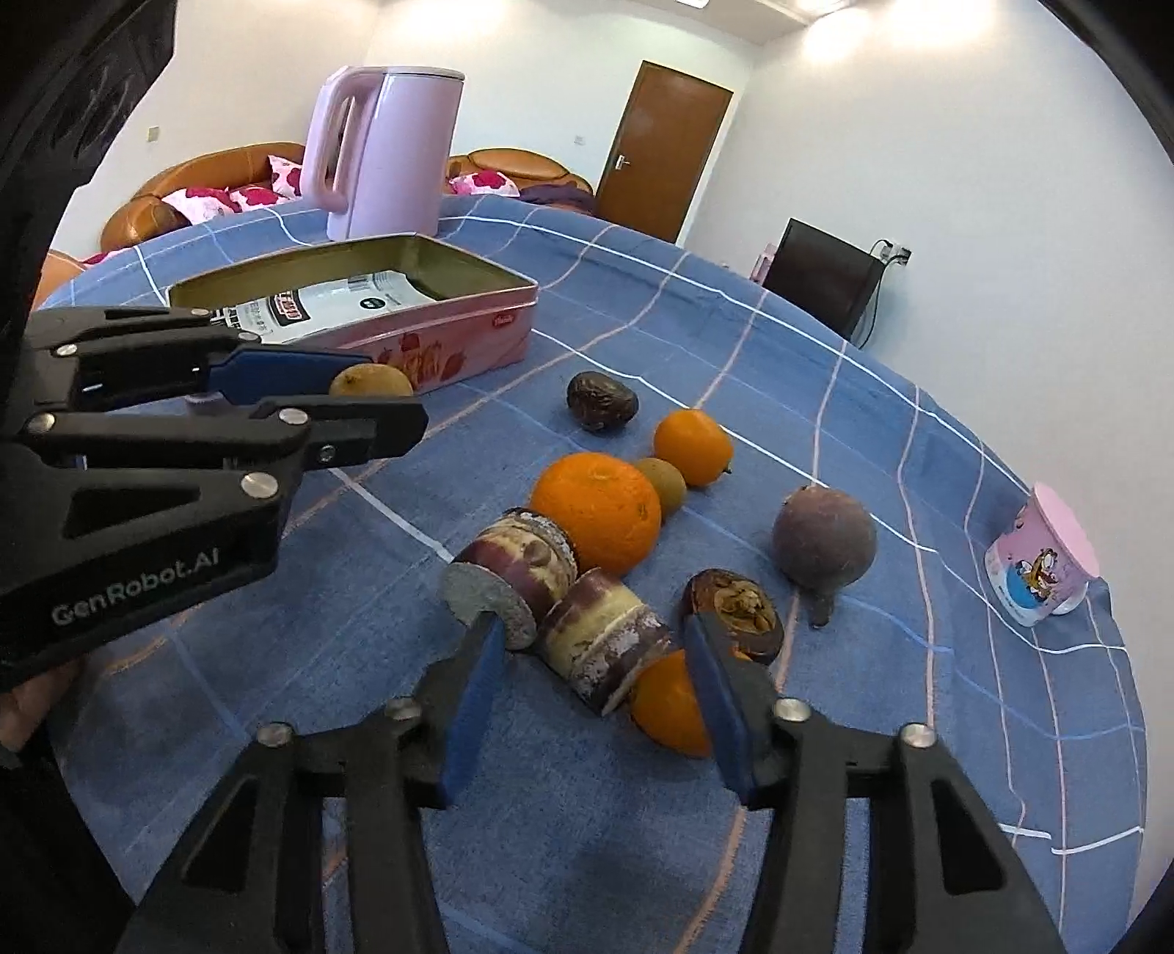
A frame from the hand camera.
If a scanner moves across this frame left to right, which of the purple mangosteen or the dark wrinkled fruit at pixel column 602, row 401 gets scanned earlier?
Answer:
the dark wrinkled fruit
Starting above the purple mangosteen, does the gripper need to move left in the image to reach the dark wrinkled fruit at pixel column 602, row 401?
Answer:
yes
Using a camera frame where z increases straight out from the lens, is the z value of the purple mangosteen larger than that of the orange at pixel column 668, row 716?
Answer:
yes
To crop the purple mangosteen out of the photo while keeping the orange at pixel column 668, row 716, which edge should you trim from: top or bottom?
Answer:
top
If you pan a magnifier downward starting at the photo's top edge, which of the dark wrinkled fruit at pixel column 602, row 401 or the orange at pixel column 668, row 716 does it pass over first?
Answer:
the dark wrinkled fruit
